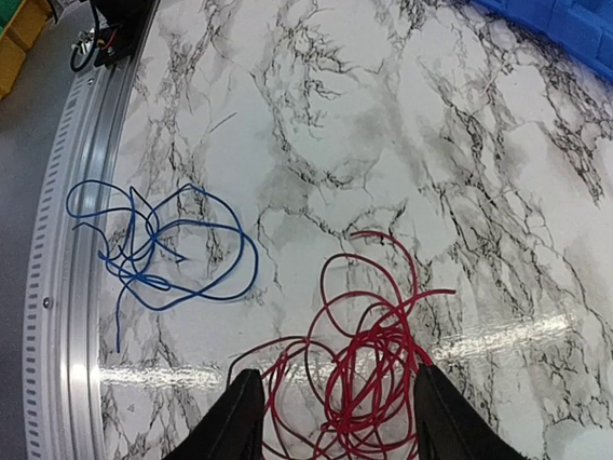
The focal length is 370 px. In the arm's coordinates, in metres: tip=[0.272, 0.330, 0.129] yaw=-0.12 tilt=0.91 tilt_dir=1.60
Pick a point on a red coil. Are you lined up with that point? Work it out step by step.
Red coil: at (368, 405)
Spot straight below the gripper: (377, 374)
Gap right in the image ≈ -0.006 m
Gap up in the image ≈ -0.019 m
Image right, in the arm's axes = (cos(yaw), sin(yaw)) = (cos(-0.12), sin(-0.12)) = (0.993, -0.120)
Image up, in the arm's axes = (-sin(yaw), cos(yaw)) = (0.120, 0.993)
Move = gap right * image right + gap up * image up = -0.006 * (0.993, -0.120) + (-0.019) * (0.120, 0.993) = (-0.008, -0.018) m
New position = tip + move = (0.272, 0.330) + (-0.008, -0.018) = (0.264, 0.312) m
Distance to move = sqrt((-0.008)^2 + (-0.018)^2) = 0.01970 m
Lined up (within 0.02 m)? 0.01970 < 0.02, so yes
